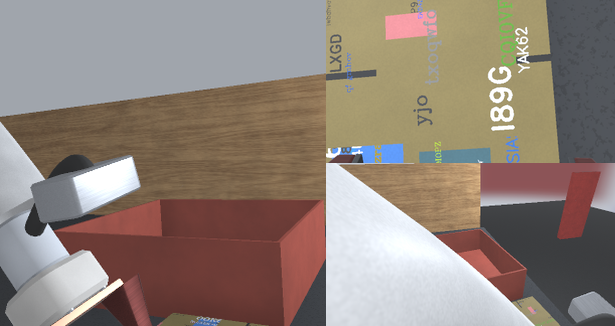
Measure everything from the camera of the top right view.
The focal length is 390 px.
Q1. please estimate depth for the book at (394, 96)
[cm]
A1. 14.6 centimeters

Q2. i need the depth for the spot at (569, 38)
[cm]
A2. 15.1 centimeters

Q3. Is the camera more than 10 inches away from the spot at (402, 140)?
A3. no

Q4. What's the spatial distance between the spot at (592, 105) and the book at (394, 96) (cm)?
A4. 7.4 centimeters

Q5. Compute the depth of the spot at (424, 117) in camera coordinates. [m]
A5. 0.143 meters

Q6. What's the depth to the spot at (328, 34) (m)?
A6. 0.156 meters

